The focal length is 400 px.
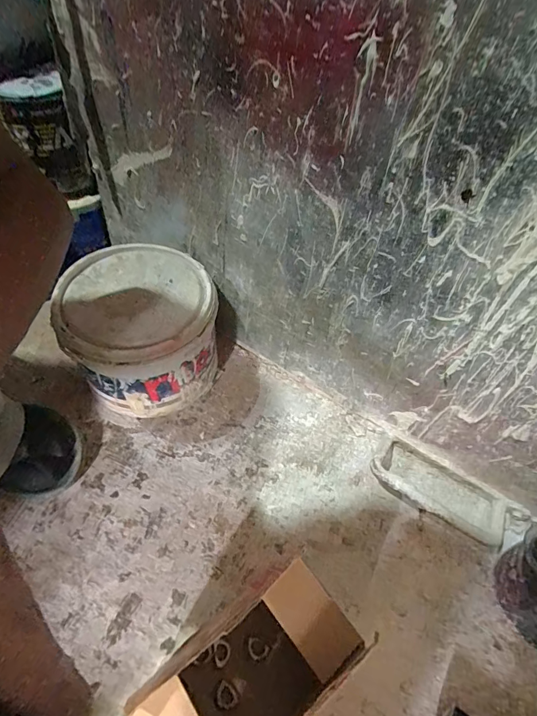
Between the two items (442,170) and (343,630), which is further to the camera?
(343,630)

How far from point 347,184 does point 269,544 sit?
14.23 inches

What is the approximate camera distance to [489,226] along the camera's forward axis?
28.6cm

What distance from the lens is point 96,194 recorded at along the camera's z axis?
556 mm

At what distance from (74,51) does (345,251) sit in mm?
354

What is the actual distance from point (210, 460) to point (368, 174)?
350mm

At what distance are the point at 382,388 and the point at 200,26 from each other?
1.244ft

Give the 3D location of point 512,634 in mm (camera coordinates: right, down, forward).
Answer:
(243, 276, 403)

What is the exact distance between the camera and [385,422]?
49.9 cm

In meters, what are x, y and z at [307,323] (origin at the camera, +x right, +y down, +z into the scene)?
(0.045, -0.040, 0.468)

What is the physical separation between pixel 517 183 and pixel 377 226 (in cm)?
10.3

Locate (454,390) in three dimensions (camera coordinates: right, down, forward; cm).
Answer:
(18.5, 3.3, 40.2)

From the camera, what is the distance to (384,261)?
35.6cm

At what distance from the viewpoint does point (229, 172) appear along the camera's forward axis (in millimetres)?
397

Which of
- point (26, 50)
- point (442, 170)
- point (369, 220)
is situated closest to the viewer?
point (442, 170)

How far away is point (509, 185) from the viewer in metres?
0.264

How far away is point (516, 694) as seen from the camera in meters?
0.375

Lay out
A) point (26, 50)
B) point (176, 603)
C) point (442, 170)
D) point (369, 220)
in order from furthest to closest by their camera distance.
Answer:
1. point (26, 50)
2. point (176, 603)
3. point (369, 220)
4. point (442, 170)

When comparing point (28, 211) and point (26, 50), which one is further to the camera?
point (26, 50)

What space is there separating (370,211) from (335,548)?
1.124 ft

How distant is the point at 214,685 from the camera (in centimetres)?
35.2

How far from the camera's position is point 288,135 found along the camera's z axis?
1.101 ft

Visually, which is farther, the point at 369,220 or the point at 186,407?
the point at 186,407
